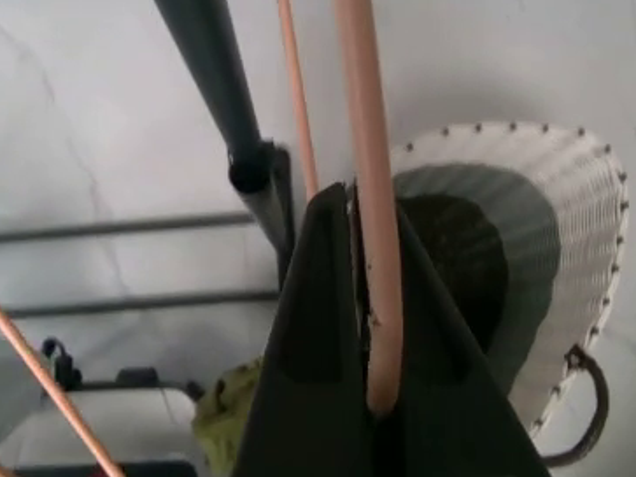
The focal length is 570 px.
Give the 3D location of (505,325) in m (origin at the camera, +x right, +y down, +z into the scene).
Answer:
(0.282, 0.130, 0.868)

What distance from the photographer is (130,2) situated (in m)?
1.090

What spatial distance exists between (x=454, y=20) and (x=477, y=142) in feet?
1.830

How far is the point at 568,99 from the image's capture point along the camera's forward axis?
1106mm

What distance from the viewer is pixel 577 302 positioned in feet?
2.215

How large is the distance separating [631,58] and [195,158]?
0.877 meters

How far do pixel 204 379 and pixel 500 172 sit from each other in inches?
24.91

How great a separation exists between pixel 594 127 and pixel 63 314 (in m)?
1.070

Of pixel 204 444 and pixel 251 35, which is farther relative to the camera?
pixel 251 35

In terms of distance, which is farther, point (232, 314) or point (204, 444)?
point (232, 314)

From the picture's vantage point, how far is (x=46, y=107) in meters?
1.072

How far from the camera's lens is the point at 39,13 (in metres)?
1.082

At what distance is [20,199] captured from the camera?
3.473 feet

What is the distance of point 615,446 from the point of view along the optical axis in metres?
1.053

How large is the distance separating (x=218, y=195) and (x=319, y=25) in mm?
390

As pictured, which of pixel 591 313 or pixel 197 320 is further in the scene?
pixel 197 320

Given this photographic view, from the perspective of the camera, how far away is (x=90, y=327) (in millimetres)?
1041

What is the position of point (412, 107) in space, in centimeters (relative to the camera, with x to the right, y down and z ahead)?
(18.1, -25.3, 109.4)

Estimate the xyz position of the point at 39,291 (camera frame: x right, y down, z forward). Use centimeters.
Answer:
(-52.1, 9.9, 104.4)

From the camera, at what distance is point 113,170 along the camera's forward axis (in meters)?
1.067

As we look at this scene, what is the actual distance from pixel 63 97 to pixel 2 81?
12.6 cm
